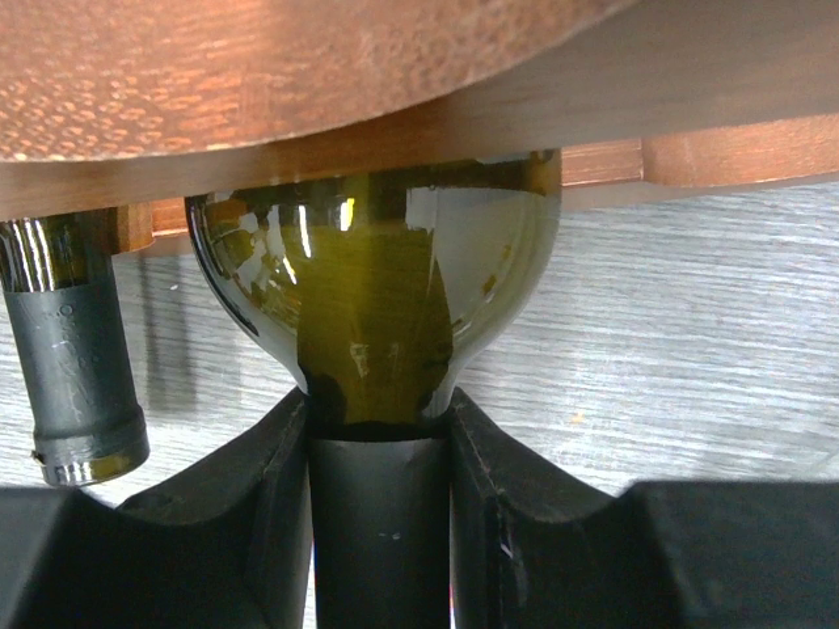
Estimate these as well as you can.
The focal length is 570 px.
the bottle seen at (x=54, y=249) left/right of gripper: left
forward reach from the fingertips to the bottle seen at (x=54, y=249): 2.4 centimetres
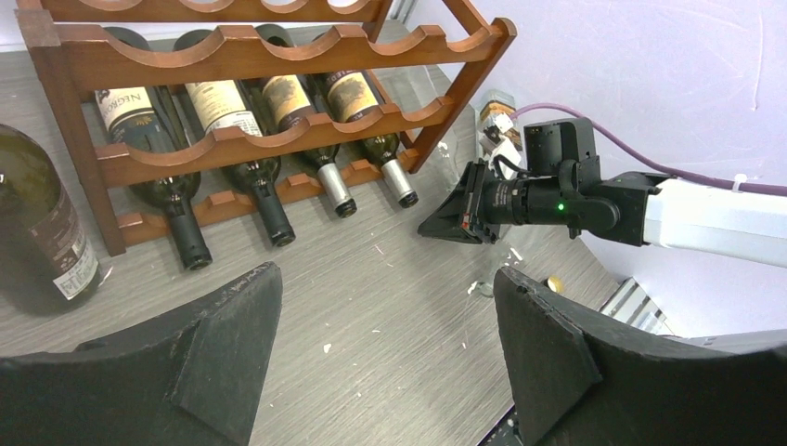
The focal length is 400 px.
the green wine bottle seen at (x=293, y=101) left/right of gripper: left
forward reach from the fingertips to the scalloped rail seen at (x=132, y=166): 17.0 centimetres
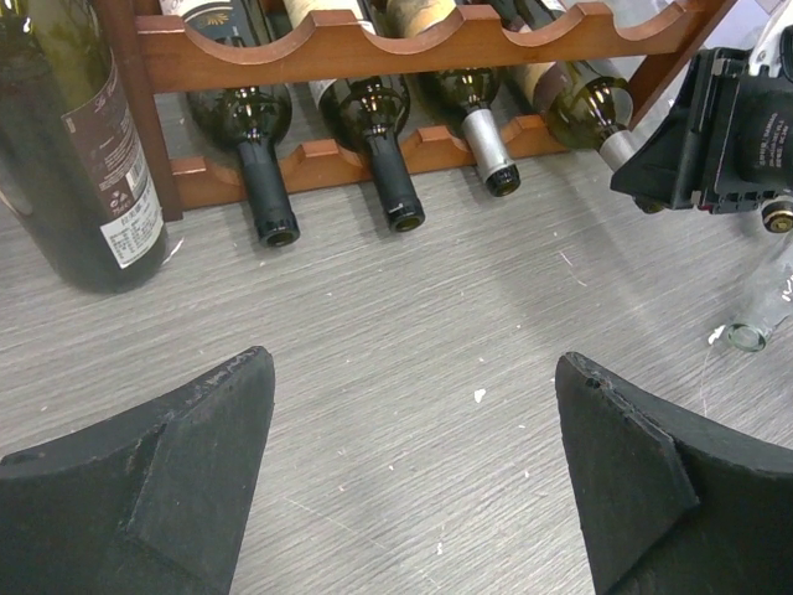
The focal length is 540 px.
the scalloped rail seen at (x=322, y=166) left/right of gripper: left
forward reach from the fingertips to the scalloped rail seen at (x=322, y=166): 25.7 centimetres
